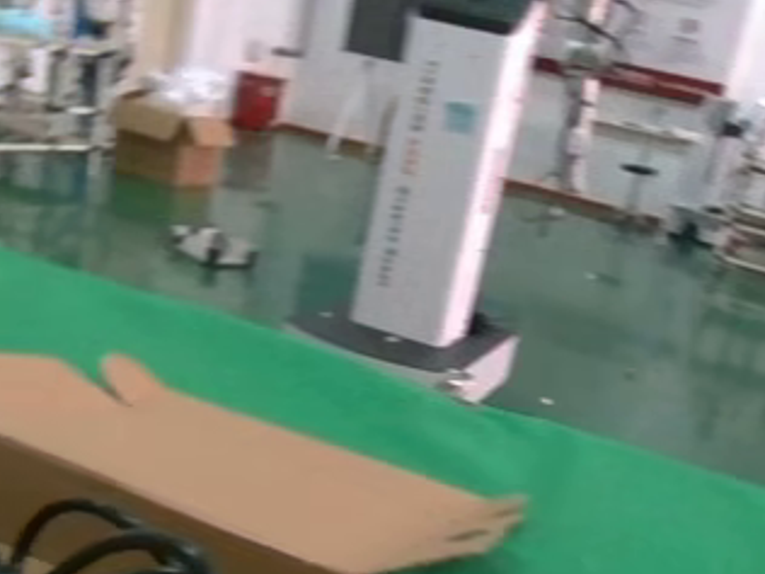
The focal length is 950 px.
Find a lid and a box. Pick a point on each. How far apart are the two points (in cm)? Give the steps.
Lid: pixel (332, 507), depth ≈ 52.0 cm
Box: pixel (165, 148), depth ≈ 536.4 cm
Offset in the image plane ≈ 197.9 cm
Depth offset = 536.4 − 52.0 = 484.4 cm
Total distance = √(offset in the image plane² + depth offset²) = √(197.9² + 484.4²) = 523.3 cm
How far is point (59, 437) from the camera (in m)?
0.471
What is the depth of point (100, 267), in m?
3.659
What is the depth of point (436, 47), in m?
2.421
